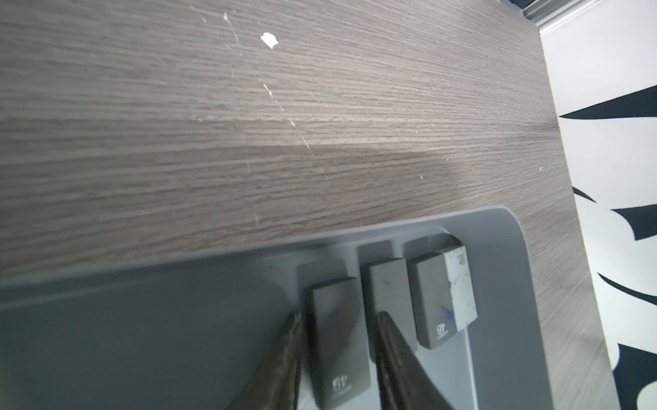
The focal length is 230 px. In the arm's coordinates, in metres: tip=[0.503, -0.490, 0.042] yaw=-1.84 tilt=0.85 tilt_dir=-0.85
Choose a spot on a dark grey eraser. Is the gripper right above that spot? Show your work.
Dark grey eraser: pixel (338, 341)
Going straight down, the gripper lands at: (334, 326)
Gap right in the picture ≈ 0.000 m
Gap up in the picture ≈ -0.005 m
Picture right, in the arm's axes = (cos(yaw), sin(yaw)) = (cos(-1.84), sin(-1.84)) = (-0.266, -0.964)
Picture up, in the arm's axes = (-sin(yaw), cos(yaw)) = (0.964, -0.266)
Move = gap right × picture right + gap up × picture up = 0.000 × (-0.266, -0.964) + (-0.005) × (0.964, -0.266) = (-0.005, 0.001) m
Target = tip + move = (0.503, -0.490) + (-0.005, 0.001) = (0.498, -0.489) m
Distance to move = √((-0.005)² + 0.001²) = 0.005 m
Lined up (within 0.02 m)? 0.005 < 0.02, so yes
